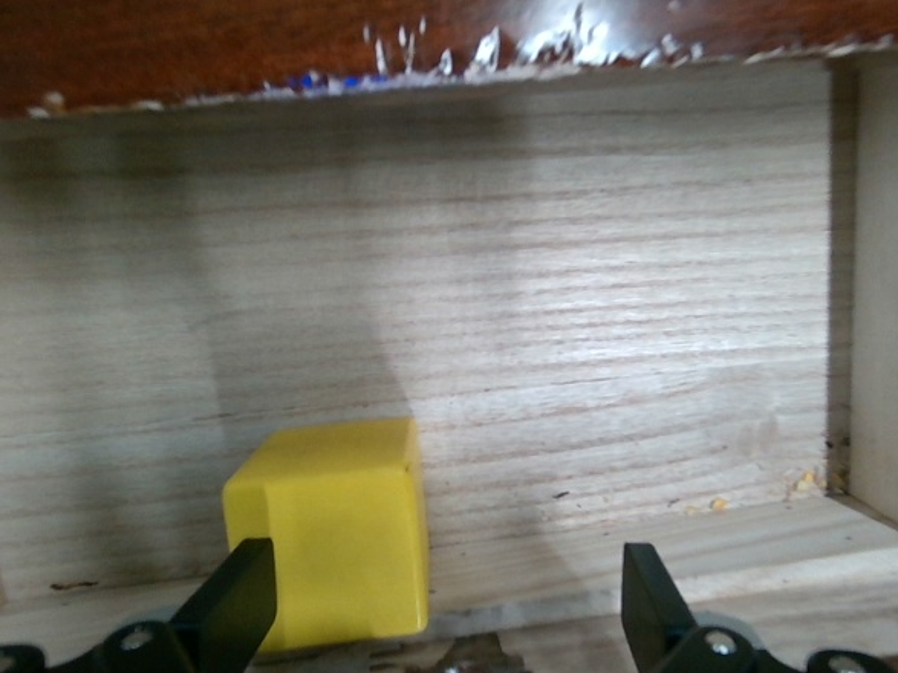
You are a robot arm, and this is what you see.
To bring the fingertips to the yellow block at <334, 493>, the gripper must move 0.030 m left, 0.022 m up and 0.009 m back.
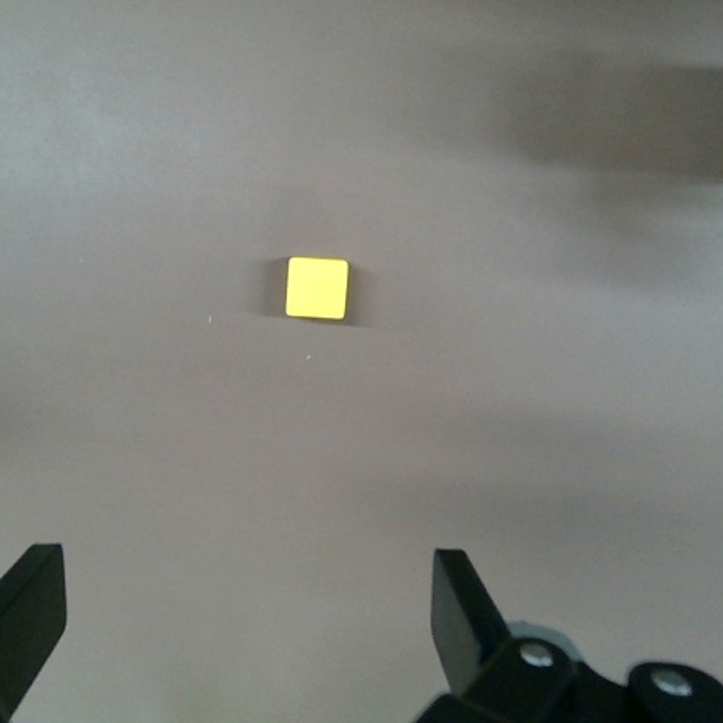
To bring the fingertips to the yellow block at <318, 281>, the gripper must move 0.033 m right, 0.063 m up and 0.375 m forward.
